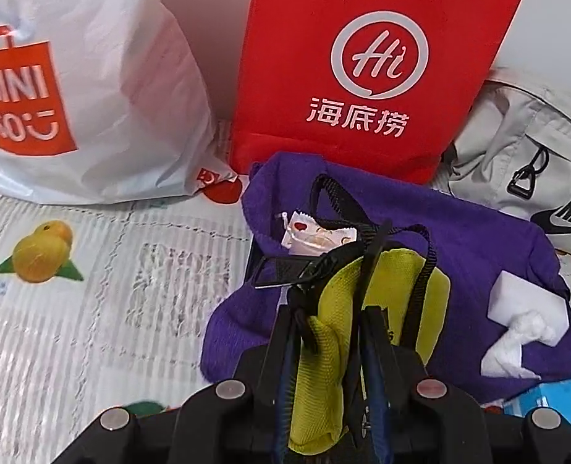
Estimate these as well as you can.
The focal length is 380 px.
Prompt: The purple cloth located at 483,249 — depth? Measure in cm. Tell me briefly.
Response: About 37.8 cm from the camera.

Prompt: What's the depth of the spot at pixel 123,384 in this frame? Measure in cm. Tell me briefly.
Response: Roughly 23.3 cm from the viewpoint.

Prompt: Out of the white block located at 520,304 and the white Miniso bag located at 75,39, which one is the farther away? Tell me briefly.
Response: It's the white block.

Prompt: Need to know if the red paper bag located at 372,39 is further from the camera than the spot at pixel 86,454. (Y/N)
Response: Y

Prompt: Compare the depth of the spot at pixel 302,28 and the spot at pixel 294,364; which is closer to the camera? Tell me briefly.
Response: The spot at pixel 294,364.

Prompt: For this image, determine the depth of the fruit-print table cover located at 57,317. Measure in cm. Tell me briefly.
Response: The fruit-print table cover located at 57,317 sits about 25.0 cm away.

Prompt: Please estimate how far the purple cloth located at 483,249 lies from the white Miniso bag located at 75,39. Measure in cm. Tell me briefly.
Response: Just about 42.0 cm.

Prompt: how far away is the spot at pixel 7,275 from the camera in this shot
Measure in cm. Tell me briefly.
Response: 25.7 cm, roughly.

